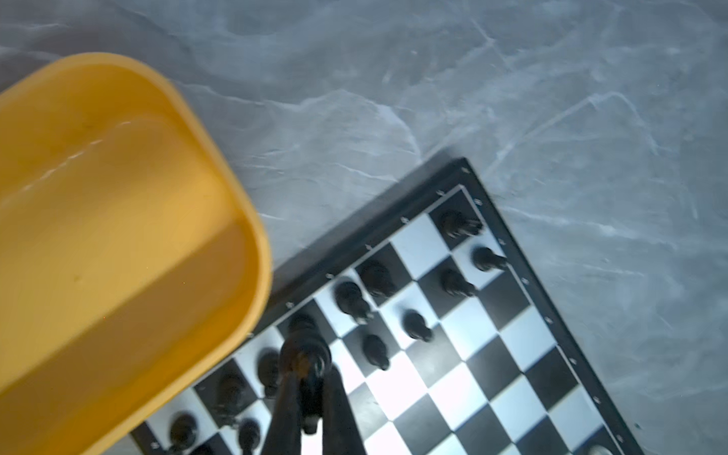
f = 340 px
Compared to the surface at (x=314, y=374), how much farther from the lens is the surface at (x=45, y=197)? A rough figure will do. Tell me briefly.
Approximately 10 cm.
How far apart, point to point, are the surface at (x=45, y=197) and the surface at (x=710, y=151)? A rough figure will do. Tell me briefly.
Around 51 cm, point to point.
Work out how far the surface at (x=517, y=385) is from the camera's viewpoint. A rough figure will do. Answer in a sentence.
That's 27 cm.
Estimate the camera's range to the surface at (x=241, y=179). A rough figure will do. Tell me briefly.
Looks like 23 cm.
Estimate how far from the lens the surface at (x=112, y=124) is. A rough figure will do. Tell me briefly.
Close to 20 cm.
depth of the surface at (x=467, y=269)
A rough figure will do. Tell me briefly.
26 cm from the camera.
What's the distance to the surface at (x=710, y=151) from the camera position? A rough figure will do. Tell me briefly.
33 cm, roughly.
